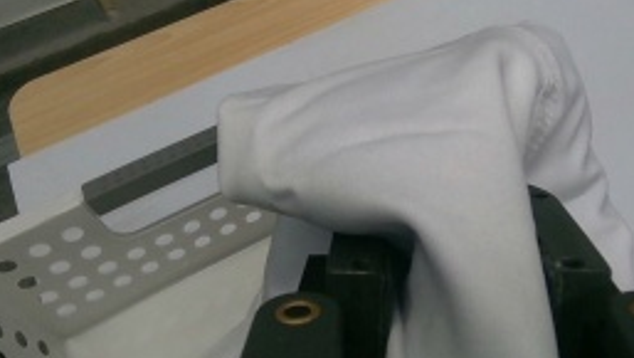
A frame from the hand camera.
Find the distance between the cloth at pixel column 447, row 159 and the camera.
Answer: approximately 7.9 centimeters
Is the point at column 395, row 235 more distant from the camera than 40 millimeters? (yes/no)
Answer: yes
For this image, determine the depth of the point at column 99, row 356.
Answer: approximately 29.4 centimeters
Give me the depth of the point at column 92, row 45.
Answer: approximately 139.1 centimeters
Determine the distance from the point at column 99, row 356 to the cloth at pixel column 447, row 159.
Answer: approximately 27.0 centimeters
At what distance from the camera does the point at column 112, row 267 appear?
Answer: approximately 28.3 centimeters
